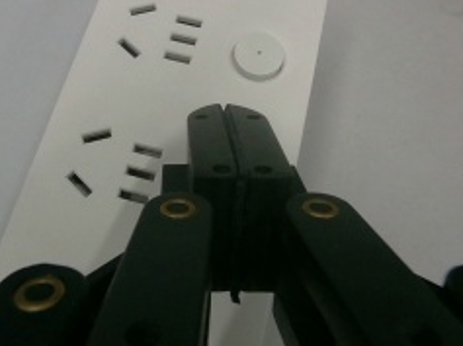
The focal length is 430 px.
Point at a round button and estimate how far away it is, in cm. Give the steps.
Pixel: (258, 57)
Edges: (233, 56), (284, 56)
Span in the image = 284 - 233 = 51 px
Real span ≈ 1.5 cm
Depth = focal length × real span / span in the image = 430 × 1.5 / 51 = 12.6 cm
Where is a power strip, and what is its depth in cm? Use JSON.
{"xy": [170, 85], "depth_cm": 12.0}
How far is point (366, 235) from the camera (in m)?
0.069
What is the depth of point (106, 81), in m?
0.120
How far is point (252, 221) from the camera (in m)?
0.082
